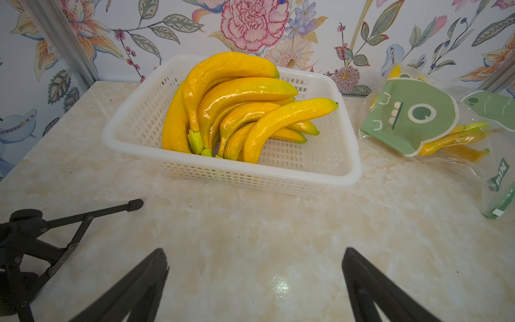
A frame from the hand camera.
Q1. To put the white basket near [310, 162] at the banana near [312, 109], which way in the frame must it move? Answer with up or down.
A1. up

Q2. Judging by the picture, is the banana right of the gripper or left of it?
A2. right

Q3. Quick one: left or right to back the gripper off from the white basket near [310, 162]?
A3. left

